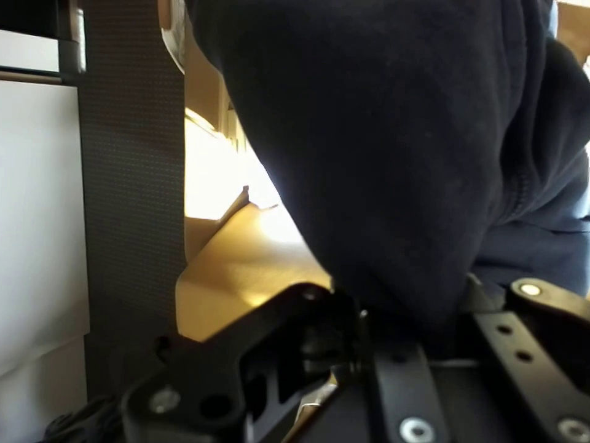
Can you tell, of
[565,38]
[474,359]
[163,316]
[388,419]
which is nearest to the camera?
[388,419]

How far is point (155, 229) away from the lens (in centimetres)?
203.2

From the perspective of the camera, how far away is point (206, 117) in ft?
3.141

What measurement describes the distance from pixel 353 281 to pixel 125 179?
6.847 feet

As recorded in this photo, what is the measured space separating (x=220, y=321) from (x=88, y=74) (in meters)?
1.583

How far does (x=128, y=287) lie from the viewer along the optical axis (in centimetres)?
219.8

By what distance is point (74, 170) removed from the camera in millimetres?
2138

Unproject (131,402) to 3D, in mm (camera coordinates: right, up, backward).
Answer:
(-30, -33, -84)

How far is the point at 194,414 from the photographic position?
0.274 ft

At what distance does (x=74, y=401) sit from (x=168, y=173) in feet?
4.759

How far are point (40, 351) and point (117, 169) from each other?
3.210 feet

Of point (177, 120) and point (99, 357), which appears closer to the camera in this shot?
point (177, 120)

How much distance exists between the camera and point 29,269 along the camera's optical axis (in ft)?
6.723

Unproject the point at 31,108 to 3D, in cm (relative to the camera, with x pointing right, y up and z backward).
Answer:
(-109.5, 47.0, -191.7)

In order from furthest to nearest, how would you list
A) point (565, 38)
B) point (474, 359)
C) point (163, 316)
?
point (163, 316) > point (565, 38) > point (474, 359)

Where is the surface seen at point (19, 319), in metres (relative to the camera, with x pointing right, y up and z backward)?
(-1.238, -0.439, -2.068)

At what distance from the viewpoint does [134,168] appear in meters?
2.000

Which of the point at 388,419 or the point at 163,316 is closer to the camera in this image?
the point at 388,419

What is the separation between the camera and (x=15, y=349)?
2092 millimetres

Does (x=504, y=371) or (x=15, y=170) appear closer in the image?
(x=504, y=371)

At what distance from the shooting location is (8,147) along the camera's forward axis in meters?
1.871

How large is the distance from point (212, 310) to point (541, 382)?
0.834 metres

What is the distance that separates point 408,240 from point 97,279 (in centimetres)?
241.4
